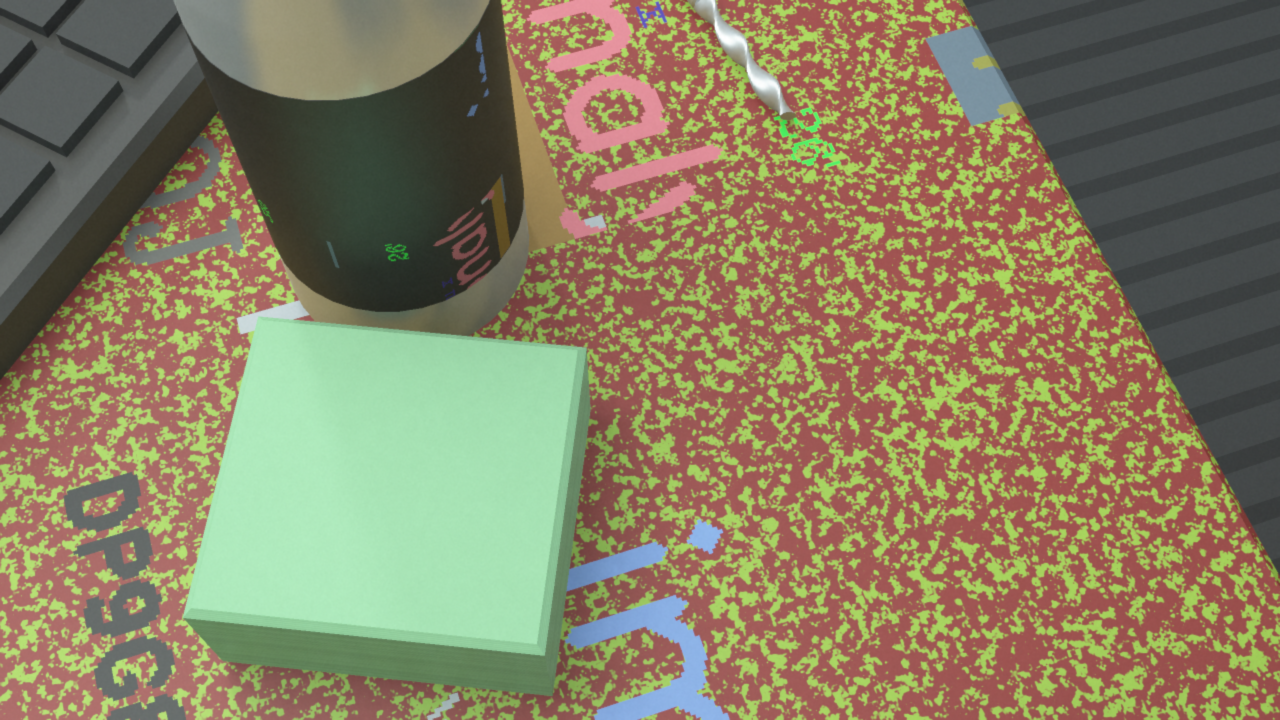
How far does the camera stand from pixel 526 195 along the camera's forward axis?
270 millimetres

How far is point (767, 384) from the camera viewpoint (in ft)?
0.83

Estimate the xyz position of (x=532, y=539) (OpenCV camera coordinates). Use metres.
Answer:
(-0.015, 0.026, 0.214)

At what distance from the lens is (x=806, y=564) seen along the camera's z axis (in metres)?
0.24

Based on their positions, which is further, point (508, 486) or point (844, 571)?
point (844, 571)

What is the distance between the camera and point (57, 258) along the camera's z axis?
0.820 ft

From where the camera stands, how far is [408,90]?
0.636 feet

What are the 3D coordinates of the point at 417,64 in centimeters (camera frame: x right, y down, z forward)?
(-2.8, -3.8, 19.1)

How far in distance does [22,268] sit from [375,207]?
0.236 feet

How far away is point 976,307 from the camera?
26.0cm

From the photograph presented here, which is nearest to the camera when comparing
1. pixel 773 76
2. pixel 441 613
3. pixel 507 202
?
pixel 441 613

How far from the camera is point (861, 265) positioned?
263 mm

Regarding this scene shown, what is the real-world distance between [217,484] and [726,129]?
0.12m

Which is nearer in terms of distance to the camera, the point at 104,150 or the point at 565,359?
the point at 565,359

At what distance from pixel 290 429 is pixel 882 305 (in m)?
0.10

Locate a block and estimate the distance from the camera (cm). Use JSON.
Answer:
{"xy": [396, 506], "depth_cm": 21.6}

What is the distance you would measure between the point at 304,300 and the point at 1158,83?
935mm

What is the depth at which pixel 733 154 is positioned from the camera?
0.898ft
